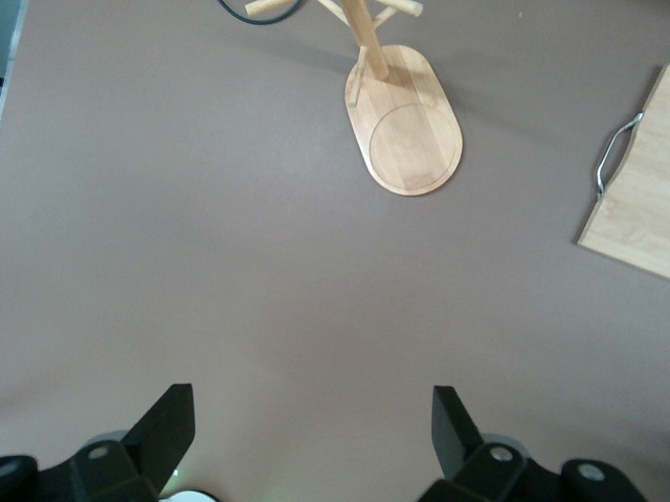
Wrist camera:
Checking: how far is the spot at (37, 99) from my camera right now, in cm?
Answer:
Around 73.6 cm.
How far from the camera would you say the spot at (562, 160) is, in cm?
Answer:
Around 53.2 cm.
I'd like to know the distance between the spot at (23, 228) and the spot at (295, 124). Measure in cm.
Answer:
Around 56.7 cm.
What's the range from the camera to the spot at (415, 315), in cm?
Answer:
Around 58.9 cm.
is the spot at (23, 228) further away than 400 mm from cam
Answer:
Yes.
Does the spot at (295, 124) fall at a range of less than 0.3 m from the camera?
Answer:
No.
